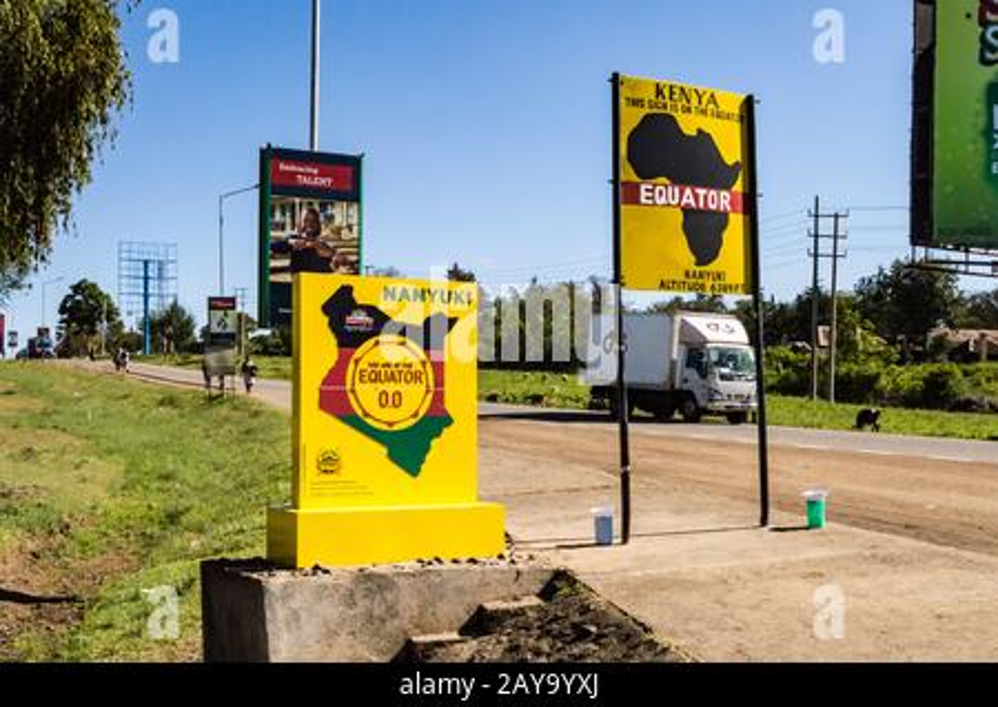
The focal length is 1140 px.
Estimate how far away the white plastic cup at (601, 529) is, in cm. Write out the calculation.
Edge pixels: (603, 507), (603, 545)
Physical size ≈ 30.5 cm
Size in the image = 545 − 507 = 38 px
Depth = focal length × physical size / size in the image = 1140 × 30.5 / 38 = 915.0 cm
